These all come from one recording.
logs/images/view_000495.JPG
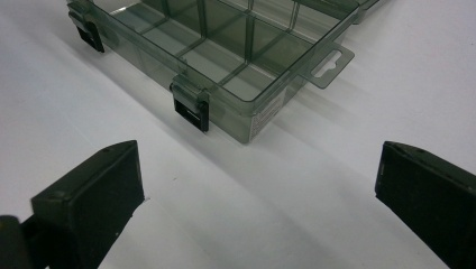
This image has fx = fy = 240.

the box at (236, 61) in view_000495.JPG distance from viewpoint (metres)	0.196
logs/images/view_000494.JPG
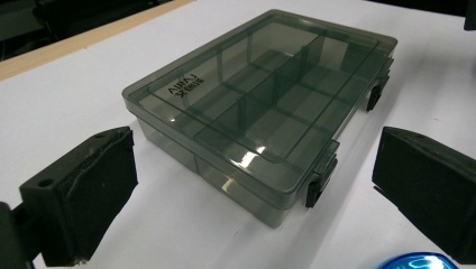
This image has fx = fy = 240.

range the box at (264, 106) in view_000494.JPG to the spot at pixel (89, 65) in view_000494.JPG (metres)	0.216
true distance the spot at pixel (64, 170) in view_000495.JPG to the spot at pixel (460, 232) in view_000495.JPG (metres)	0.177
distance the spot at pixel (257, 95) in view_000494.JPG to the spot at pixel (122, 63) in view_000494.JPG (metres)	0.186
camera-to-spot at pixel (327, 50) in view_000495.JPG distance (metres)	0.152
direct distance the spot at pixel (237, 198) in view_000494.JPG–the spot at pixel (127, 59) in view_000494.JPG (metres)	0.229
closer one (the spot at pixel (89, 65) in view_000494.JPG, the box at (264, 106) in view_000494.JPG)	box at (264, 106) in view_000494.JPG
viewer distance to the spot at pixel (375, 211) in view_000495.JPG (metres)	0.132
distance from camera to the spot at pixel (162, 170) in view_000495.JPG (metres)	0.143
